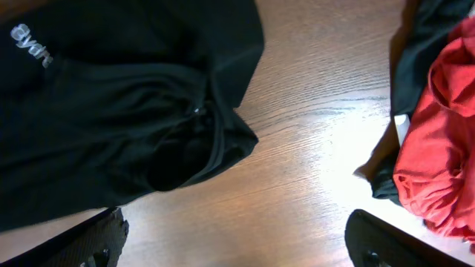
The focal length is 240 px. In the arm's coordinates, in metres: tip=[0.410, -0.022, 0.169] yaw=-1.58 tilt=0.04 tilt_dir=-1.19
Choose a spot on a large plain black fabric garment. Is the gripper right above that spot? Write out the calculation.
Large plain black fabric garment: at (126, 73)
Spot straight below the gripper: (230, 103)
Offset right in the picture ~ -0.086 m
Offset up in the picture ~ 0.034 m
Picture right, in the arm's axes = (cos(yaw), sin(yaw)) = (cos(-1.58), sin(-1.58)) = (-0.009, -1.000)
Picture up, in the arm's axes = (-sin(yaw), cos(yaw)) = (1.000, -0.009)
Move = offset right * picture right + offset up * picture up = -0.086 * (-0.009, -1.000) + 0.034 * (1.000, -0.009) = (0.035, 0.086) m
New position = tip + move = (0.410, -0.022) + (0.035, 0.086) = (0.445, 0.064) m
Length of the move = sqrt(0.035**2 + 0.086**2) = 0.093 m
Lined up (within 0.02 m)? 0.093 >= 0.02, so no
